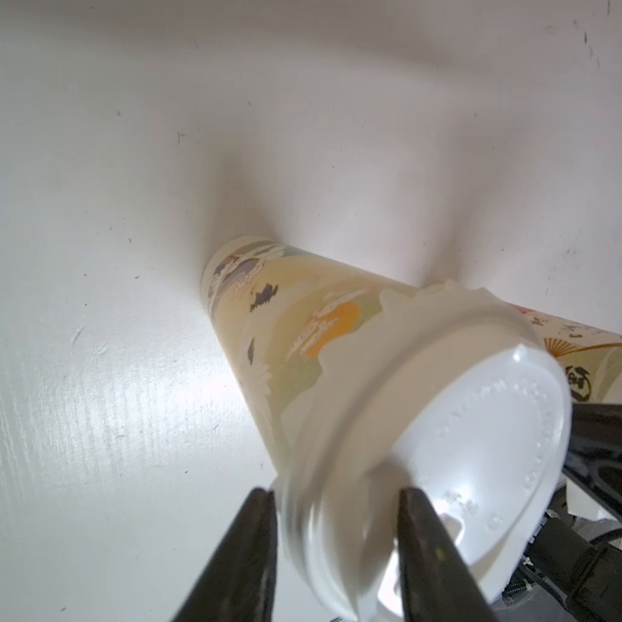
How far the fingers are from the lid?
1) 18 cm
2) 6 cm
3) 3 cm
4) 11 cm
3
